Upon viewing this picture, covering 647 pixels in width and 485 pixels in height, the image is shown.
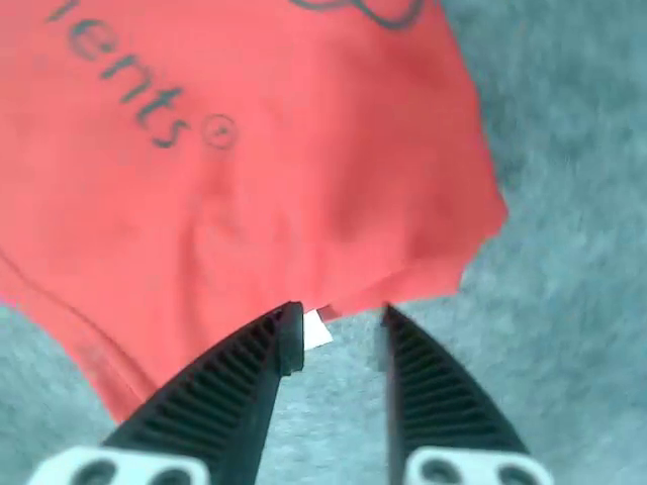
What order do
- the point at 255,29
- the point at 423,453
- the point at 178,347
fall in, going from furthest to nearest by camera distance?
1. the point at 178,347
2. the point at 255,29
3. the point at 423,453

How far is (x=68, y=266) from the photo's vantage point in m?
0.184

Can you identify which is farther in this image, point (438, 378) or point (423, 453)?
point (438, 378)

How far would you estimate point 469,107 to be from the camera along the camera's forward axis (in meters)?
0.154

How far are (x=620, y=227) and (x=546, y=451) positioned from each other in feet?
0.391

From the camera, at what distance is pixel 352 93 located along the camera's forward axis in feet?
0.499

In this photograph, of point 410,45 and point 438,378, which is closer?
point 438,378

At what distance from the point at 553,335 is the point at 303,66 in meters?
0.148

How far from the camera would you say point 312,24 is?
145mm

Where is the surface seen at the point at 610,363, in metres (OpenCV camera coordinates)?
(0.120, 0.052, 0.199)

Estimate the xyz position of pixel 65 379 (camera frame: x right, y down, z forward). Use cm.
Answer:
(-12.3, 6.3, 21.0)

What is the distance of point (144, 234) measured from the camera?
0.579 feet

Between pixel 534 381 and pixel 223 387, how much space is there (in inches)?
6.27

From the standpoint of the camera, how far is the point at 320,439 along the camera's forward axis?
0.222m

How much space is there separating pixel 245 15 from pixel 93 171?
0.078 m

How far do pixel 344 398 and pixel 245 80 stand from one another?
144 mm

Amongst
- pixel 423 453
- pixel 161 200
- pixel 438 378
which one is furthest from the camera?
pixel 161 200

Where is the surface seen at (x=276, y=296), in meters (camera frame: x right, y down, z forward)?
(-0.023, 0.022, 0.183)

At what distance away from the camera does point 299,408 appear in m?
0.215

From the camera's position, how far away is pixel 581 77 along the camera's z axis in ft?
0.489

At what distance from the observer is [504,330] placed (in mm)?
193

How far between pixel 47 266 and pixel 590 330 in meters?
0.225

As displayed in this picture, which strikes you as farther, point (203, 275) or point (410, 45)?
point (203, 275)
